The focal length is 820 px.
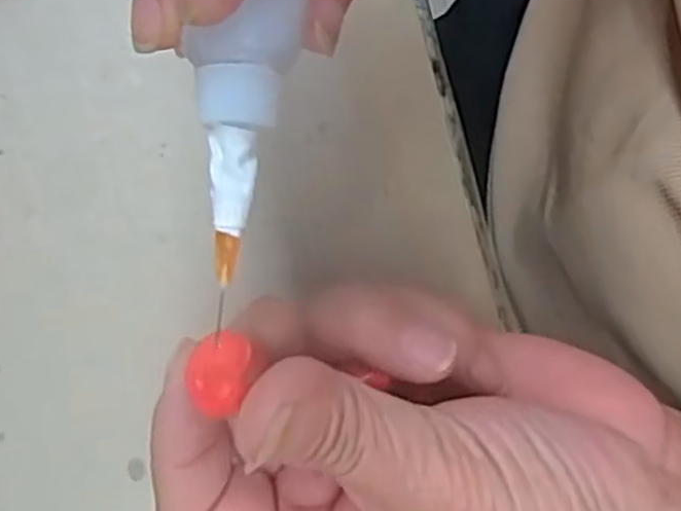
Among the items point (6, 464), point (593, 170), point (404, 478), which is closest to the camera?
point (404, 478)

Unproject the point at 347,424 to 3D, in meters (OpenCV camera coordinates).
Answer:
(0.002, 0.035, 0.176)

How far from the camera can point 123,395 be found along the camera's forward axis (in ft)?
0.830

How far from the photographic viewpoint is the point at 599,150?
281 millimetres

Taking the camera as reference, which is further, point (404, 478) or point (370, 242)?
point (370, 242)

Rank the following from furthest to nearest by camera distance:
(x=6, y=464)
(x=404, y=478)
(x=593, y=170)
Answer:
(x=593, y=170), (x=6, y=464), (x=404, y=478)

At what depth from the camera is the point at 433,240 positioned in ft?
0.870

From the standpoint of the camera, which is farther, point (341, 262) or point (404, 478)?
point (341, 262)

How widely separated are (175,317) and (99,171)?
0.054 metres

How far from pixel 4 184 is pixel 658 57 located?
0.224m

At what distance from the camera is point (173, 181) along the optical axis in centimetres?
26.3

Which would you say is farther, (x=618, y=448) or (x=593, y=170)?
(x=593, y=170)

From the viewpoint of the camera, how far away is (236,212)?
15.8 cm

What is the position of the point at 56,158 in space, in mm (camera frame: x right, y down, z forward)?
(-92, -32, 266)

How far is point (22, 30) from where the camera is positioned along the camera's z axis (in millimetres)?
274

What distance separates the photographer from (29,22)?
0.901ft

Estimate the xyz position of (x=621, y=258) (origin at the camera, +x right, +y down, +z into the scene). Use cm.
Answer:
(9.8, 0.1, 28.4)

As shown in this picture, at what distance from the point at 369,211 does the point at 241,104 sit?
0.114 metres

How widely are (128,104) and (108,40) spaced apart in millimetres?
24

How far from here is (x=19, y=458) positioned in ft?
0.823

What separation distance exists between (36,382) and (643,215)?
20.1 centimetres

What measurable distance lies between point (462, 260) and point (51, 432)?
0.443 feet

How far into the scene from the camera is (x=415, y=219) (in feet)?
0.874
